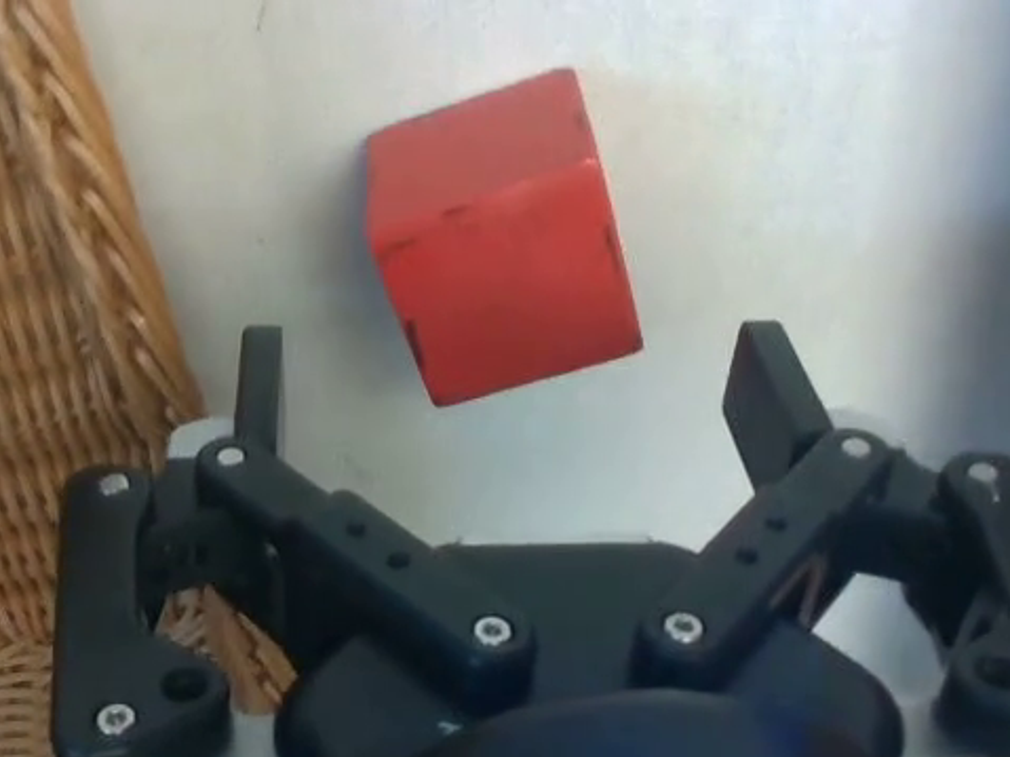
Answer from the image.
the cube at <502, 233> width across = 48 mm.
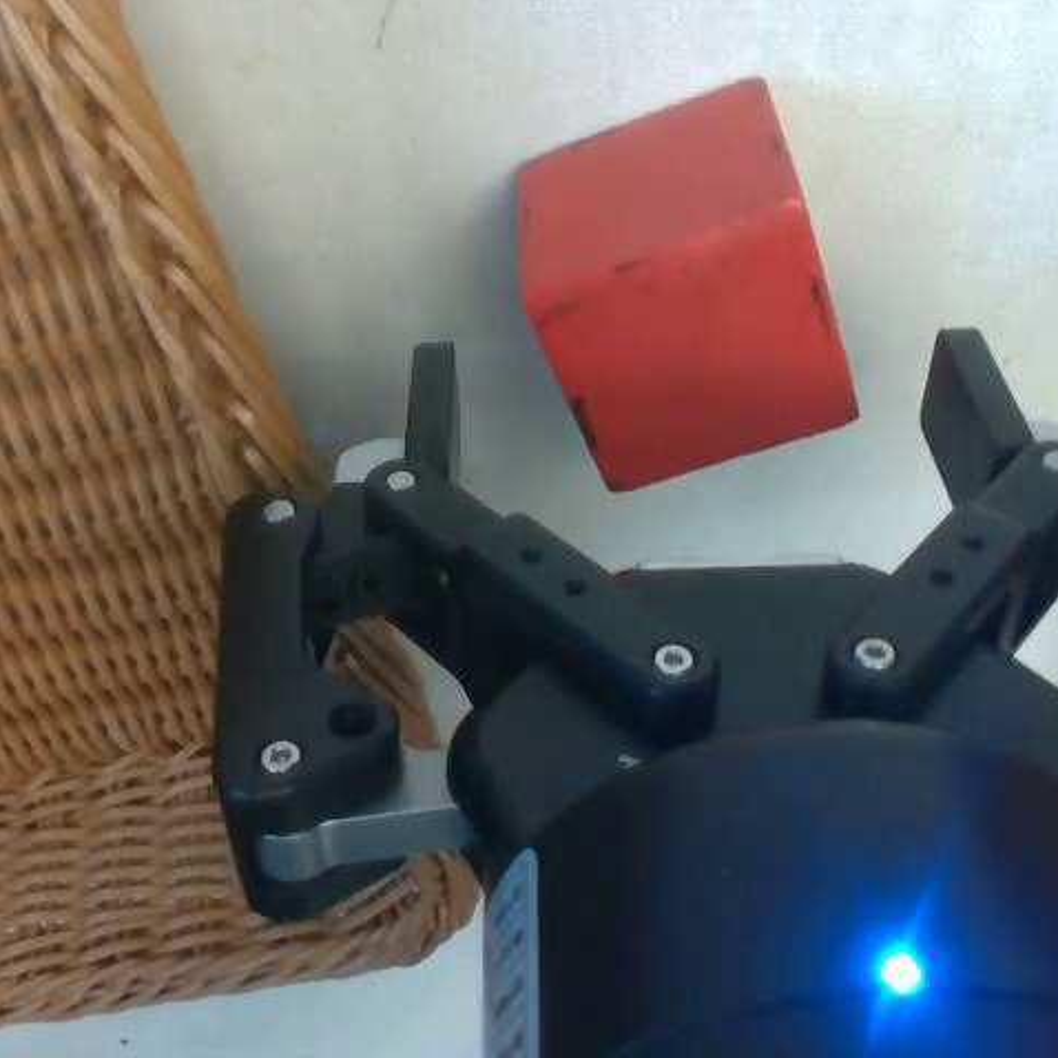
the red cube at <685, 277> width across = 47 mm.
